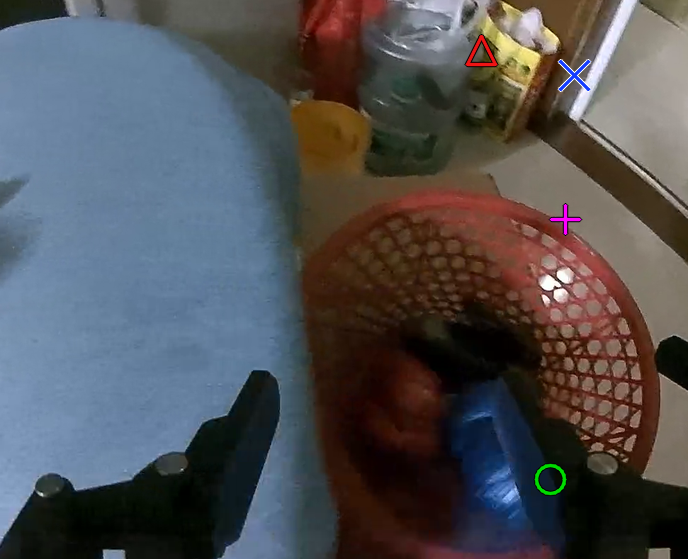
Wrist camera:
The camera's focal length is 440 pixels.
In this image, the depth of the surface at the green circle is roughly 7.1 centimeters.
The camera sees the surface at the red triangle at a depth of 86.4 centimeters.
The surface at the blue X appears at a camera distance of 106.1 centimeters.
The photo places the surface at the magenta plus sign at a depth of 104.7 centimeters.
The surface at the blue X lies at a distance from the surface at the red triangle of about 42.6 centimeters.
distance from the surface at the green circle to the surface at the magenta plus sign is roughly 113.8 centimeters
